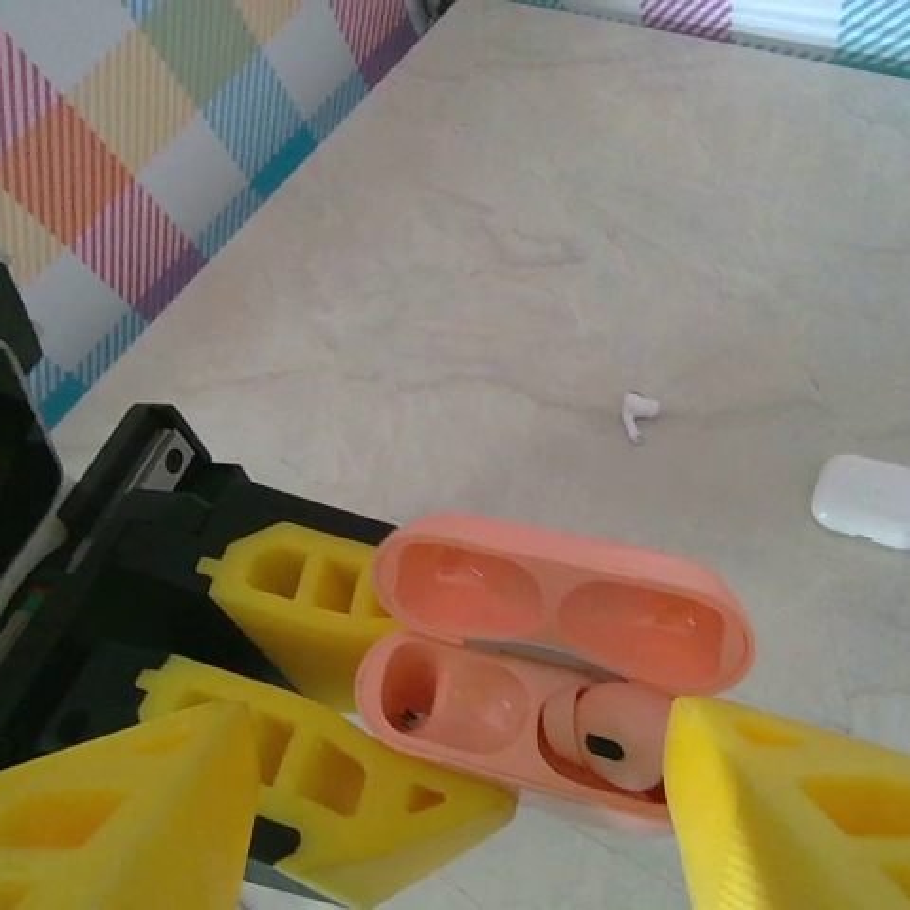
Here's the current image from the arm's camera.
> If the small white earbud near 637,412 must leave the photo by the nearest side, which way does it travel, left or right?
Right
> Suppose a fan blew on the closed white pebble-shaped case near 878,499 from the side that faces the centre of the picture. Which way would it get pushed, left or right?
Right
